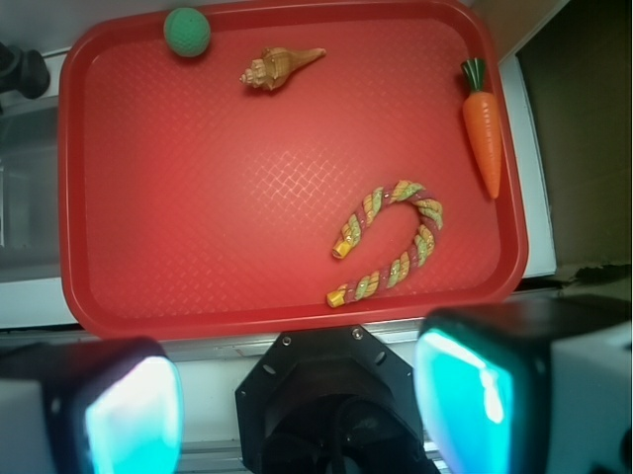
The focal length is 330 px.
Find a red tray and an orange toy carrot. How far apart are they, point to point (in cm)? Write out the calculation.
Red tray: pixel (199, 197), depth ≈ 29.2 cm
Orange toy carrot: pixel (484, 133), depth ≈ 28.0 cm
Gap across the image ≈ 25.9 cm
Depth gap = 29.2 − 28.0 = 1.2 cm
Distance = √(gap across the image² + depth gap²) = √(25.9² + 1.2²) = 25.9 cm
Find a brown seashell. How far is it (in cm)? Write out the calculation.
Location: (275, 67)
Edge pixels: (270, 48), (290, 75)
Size in the image = √((290 − 270)² + (75 − 48)²) = 34 px
True size ≈ 2.8 cm
Depth = focal length × true size / size in the image = 330 × 2.8 / 34 = 27.2 cm
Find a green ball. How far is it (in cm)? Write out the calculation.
Location: (186, 33)
Edge pixels: (164, 33), (210, 33)
Size in the image = 210 − 164 = 46 px
True size ≈ 4.0 cm
Depth = focal length × true size / size in the image = 330 × 4.0 / 46 = 28.7 cm
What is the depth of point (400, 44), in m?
0.30
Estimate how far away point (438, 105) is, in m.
0.30
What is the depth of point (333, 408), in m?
0.20
